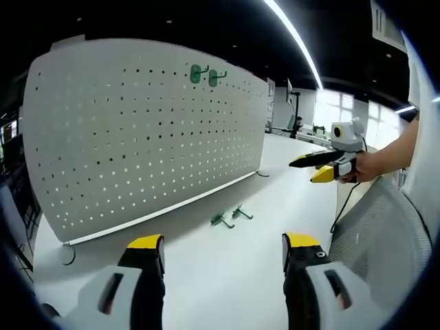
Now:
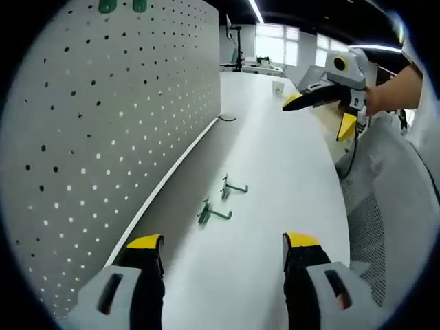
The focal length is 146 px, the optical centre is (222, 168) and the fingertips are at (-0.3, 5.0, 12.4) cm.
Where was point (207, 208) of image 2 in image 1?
[220, 217]
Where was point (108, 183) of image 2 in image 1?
[148, 181]
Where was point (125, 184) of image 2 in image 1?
[158, 189]
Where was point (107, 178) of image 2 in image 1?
[149, 178]
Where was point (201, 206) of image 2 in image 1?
[217, 216]
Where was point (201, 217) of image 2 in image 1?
[214, 220]
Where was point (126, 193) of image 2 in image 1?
[156, 195]
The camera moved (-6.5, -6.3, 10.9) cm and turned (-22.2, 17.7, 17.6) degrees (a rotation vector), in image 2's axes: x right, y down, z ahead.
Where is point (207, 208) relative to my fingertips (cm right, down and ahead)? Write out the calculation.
In image 1: (220, 217)
Lens distortion: small
With the camera's turn undone = (220, 217) rotated by (22.2, -17.7, -17.6) degrees = (181, 165)
Parallax in y = 165 - 208 = -43 px
Pixels from centre = 165 - 168 = -3 px
Depth = (focal length * move down - pixels from centre * move ahead) / parallax = (146 * (-6.3) - (-3) * 10.9) / (-43) = (-919.8 - (-32.7)) / (-43) = -887.1 / (-43) = 20.6 cm
Right of the camera: about -2.1 cm
Down from the camera: about 5.9 cm
From the fingertips = (right, down, depth) - fingertips = (-2.1, 5.9, 20.6) - (-0.3, 5.0, 12.4) = (-1.8, 0.9, 8.2) cm
Between the fingers? no
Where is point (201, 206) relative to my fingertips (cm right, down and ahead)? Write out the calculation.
In image 1: (217, 216)
Lens distortion: small
With the camera's turn undone = (217, 216) rotated by (22.2, -17.7, -17.6) degrees = (178, 165)
Parallax in y = 165 - 206 = -41 px
Pixels from centre = 165 - 168 = -3 px
Depth = (focal length * move down - pixels from centre * move ahead) / parallax = (146 * (-6.3) - (-3) * 10.9) / (-41) = (-919.8 - (-32.7)) / (-41) = -887.1 / (-41) = 21.6 cm
Right of the camera: about -3.1 cm
Down from the camera: about 5.9 cm
From the fingertips = (right, down, depth) - fingertips = (-3.1, 5.9, 21.6) - (-0.3, 5.0, 12.4) = (-2.8, 0.9, 9.2) cm
Between the fingers? no
